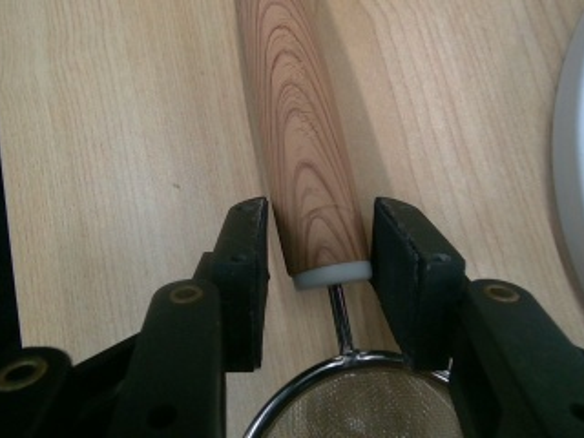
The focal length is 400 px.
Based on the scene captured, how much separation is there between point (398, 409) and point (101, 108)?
0.131 m

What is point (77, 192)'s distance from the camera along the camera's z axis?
13.4 centimetres

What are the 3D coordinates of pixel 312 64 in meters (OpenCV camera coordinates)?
(0.006, -0.044, 0.114)

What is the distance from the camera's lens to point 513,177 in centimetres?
11.2

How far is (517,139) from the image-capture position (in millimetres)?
113

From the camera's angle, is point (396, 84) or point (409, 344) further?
point (396, 84)

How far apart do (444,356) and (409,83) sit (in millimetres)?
81

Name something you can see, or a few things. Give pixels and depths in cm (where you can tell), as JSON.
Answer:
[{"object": "handle", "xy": [314, 183], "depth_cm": 10.7}, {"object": "mesh bowl", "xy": [351, 411]}]

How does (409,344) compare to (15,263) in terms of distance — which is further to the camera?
(15,263)

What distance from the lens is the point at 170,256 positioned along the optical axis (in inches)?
4.98

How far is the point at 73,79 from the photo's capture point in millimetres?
140

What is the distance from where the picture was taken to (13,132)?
0.142m

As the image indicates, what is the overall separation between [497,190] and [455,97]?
30 millimetres

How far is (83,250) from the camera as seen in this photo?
0.432 feet

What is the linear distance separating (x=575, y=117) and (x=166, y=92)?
12.1 centimetres

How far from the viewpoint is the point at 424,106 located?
0.118 metres

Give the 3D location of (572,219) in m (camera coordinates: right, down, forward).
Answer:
(0.074, 0.000, 0.103)

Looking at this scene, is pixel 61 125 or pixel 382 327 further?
pixel 61 125
